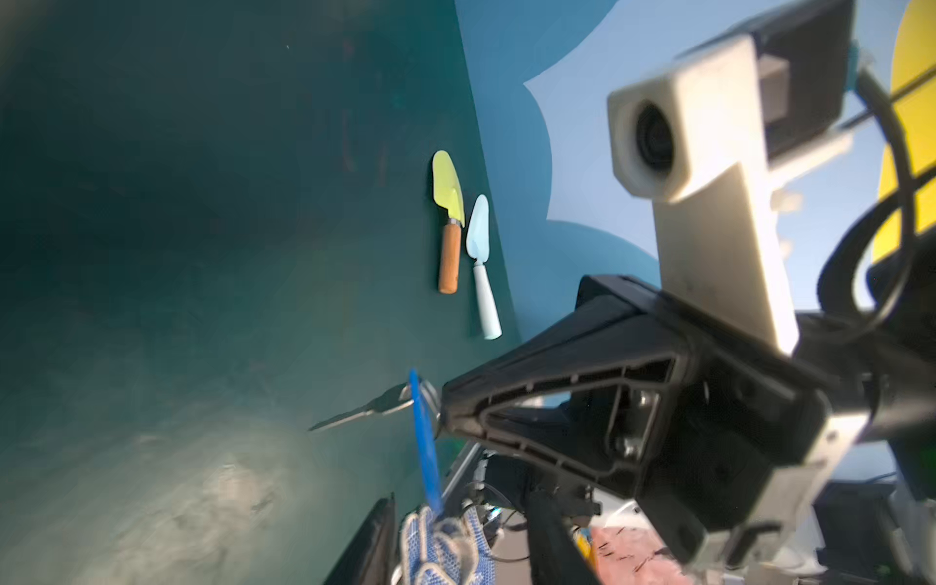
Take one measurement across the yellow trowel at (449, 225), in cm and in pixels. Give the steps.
Physical size ~ 18.4 cm
Endpoints: (446, 152), (453, 293)
Size in pixels = sqrt((453 - 446)**2 + (293 - 152)**2) = 141 px
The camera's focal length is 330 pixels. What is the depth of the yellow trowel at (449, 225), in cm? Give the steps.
Depth = focal length * physical size / size in pixels = 330 * 18.4 / 141 = 43.1 cm
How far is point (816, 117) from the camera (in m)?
0.078
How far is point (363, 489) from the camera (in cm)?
27.6
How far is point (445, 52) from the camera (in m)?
0.463
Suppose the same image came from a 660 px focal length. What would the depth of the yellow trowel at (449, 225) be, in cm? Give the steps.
Depth = focal length * physical size / size in pixels = 660 * 18.4 / 141 = 86.1 cm
